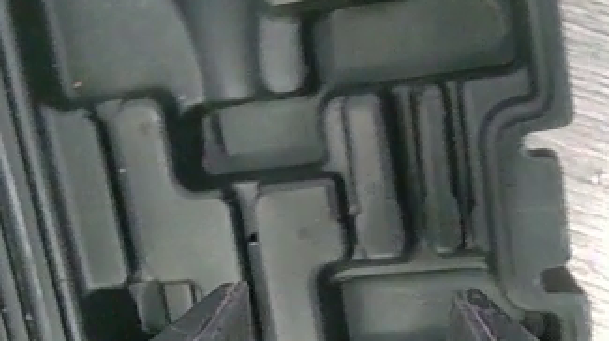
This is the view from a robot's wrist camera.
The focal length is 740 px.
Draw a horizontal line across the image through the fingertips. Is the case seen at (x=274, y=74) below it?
No.
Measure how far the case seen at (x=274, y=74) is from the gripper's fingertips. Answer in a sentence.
The case seen at (x=274, y=74) is located 7.3 cm from the end effector's fingertips.
